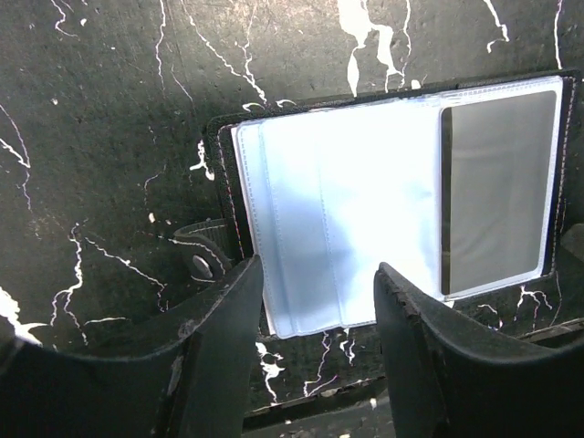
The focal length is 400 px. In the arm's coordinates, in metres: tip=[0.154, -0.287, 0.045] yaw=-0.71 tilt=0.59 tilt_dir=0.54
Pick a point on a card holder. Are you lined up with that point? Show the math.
Card holder: at (329, 191)
Where the gripper would land: (307, 253)
Offset right in the picture ≈ 0.009 m
Offset up in the picture ≈ 0.026 m
Picture right, in the arm's axes = (cos(yaw), sin(yaw)) = (cos(-0.71), sin(-0.71)) = (0.758, -0.652)
Picture up, in the arm's axes = (-sin(yaw), cos(yaw)) = (0.652, 0.758)
Move = offset right × picture right + offset up × picture up = 0.009 × (0.758, -0.652) + 0.026 × (0.652, 0.758) = (0.024, 0.014) m
Target = tip + move = (0.154, -0.287) + (0.024, 0.014) = (0.178, -0.273) m
Length of the move = √(0.024² + 0.014²) = 0.028 m
Lined up (within 0.02 m)? 0.028 ≥ 0.02, so no
